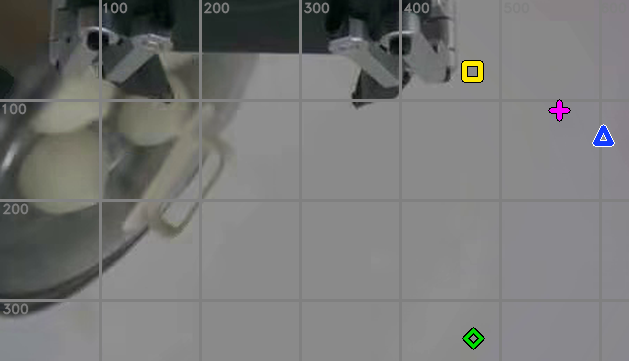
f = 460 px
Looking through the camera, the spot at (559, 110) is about 0.654 m away.
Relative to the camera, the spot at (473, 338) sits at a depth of 0.662 m.
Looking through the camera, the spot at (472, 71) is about 0.659 m away.
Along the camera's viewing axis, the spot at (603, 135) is 0.651 m out.
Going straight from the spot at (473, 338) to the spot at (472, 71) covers 0.375 m.
